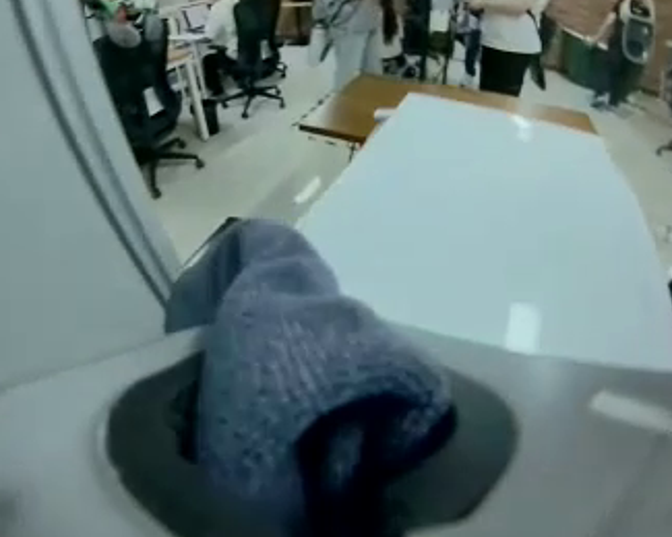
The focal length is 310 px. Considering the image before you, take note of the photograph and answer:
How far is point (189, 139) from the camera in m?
2.138

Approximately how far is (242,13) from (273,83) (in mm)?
1208

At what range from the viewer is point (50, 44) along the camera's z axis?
14.9 cm

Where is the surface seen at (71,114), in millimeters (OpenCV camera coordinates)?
(-246, -127, 200)

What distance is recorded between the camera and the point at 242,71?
2.121 m

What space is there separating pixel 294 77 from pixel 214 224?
7.998 ft

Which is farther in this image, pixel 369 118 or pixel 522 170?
pixel 369 118

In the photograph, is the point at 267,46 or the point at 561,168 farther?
the point at 267,46

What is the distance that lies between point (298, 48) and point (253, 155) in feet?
10.289

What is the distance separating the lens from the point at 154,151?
5.995ft

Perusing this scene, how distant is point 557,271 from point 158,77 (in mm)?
1935

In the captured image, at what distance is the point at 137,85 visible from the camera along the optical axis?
4.141ft

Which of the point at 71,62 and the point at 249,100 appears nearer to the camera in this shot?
the point at 71,62

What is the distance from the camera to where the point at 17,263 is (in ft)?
0.661

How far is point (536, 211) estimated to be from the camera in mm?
254

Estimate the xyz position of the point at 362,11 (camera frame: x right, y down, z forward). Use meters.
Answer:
(0.241, -1.639, 1.579)

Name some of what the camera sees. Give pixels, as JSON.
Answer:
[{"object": "blue-grey cloth", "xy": [280, 352]}]

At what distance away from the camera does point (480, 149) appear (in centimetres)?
31.5
